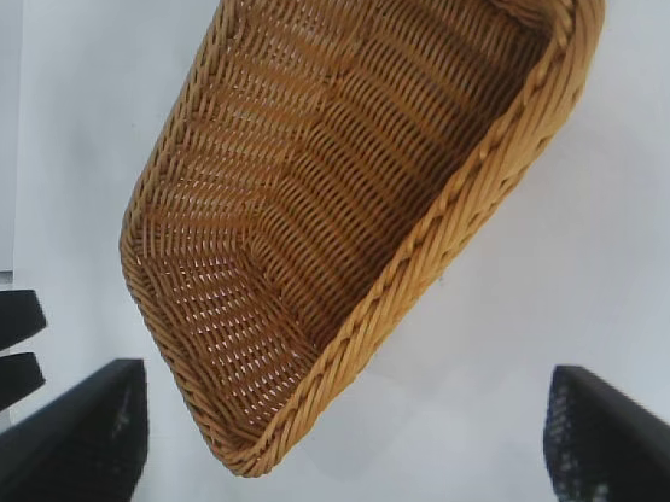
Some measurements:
Prompt: What's the z-distance of point (320,175) from the camera in cm? Roughly is fine. Tell me briefly.
Response: Judging by eye, point (320,175) is 38 cm from the camera.

Prompt: What's the z-distance of point (467,328) from the camera in cm? Roughly is fine. Tell me briefly.
Response: Judging by eye, point (467,328) is 31 cm from the camera.

Prompt: What's the z-distance of point (510,237) from the camera in cm? Roughly is fine. Tell me briefly.
Response: Judging by eye, point (510,237) is 30 cm from the camera.

Prompt: What's the z-distance of point (408,159) from the camera in cm? Roughly is fine. Tell me briefly.
Response: Judging by eye, point (408,159) is 34 cm from the camera.

Prompt: What's the z-distance of point (349,208) from the camera in cm? Roughly is fine. Tell me briefly.
Response: Judging by eye, point (349,208) is 36 cm from the camera.

Prompt: What's the z-distance of point (242,184) from the camera in cm? Roughly is fine. Tell me briefly.
Response: Judging by eye, point (242,184) is 39 cm from the camera.

Prompt: Find the distance between point (505,254) and the camera. In cm, please. Roughly is fine. Tell me briefly.
Response: Measured from the camera, point (505,254) is 30 cm away.

Prompt: Determine the distance from point (320,175) to point (242,184). In cm, please. Roughly is fine. Answer in a sentence.
Response: A string stretched from point (320,175) to point (242,184) would measure 5 cm.

